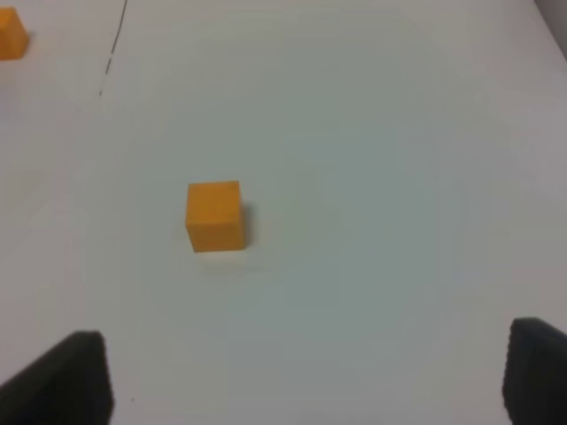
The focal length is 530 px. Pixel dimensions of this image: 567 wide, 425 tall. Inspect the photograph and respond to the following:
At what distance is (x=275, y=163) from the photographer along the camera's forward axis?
46.4 cm

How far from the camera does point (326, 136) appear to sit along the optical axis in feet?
1.580

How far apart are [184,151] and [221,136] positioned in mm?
37

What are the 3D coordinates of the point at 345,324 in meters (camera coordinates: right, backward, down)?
(0.044, -0.367, 0.075)

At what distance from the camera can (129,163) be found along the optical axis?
0.469 meters

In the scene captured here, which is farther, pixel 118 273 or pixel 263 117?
pixel 263 117

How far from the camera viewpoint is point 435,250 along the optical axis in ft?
1.322

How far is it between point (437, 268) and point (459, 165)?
0.359ft

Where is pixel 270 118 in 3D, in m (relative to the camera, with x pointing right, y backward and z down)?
(-0.010, -0.500, -0.092)

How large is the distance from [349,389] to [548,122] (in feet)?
1.020

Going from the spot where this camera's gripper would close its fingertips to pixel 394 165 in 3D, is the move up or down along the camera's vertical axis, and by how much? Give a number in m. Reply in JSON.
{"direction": "up", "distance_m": 0.074}

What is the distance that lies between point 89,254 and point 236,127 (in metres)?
0.173

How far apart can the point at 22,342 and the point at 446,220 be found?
1.052 feet

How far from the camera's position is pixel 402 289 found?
15.07 inches

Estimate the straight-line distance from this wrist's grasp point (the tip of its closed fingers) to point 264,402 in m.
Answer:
0.232

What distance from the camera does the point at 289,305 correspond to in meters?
0.377

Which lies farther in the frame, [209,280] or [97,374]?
[209,280]

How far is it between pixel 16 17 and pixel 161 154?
0.246 meters

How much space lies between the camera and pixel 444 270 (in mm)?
392

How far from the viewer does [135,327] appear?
1.215 ft

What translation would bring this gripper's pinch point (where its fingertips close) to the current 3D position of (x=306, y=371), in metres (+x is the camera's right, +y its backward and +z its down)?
(0.011, -0.227, 0.070)

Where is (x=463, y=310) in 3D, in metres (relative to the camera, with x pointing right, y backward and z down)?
(0.126, -0.371, 0.065)

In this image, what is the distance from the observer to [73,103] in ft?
1.713

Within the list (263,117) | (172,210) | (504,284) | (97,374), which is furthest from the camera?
(263,117)

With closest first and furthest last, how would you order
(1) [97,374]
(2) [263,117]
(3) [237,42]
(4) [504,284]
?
(1) [97,374]
(4) [504,284]
(2) [263,117]
(3) [237,42]

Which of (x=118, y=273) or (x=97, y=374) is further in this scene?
(x=118, y=273)

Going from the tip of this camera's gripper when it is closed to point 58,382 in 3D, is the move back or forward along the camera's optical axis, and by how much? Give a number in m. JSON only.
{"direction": "back", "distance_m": 0.023}
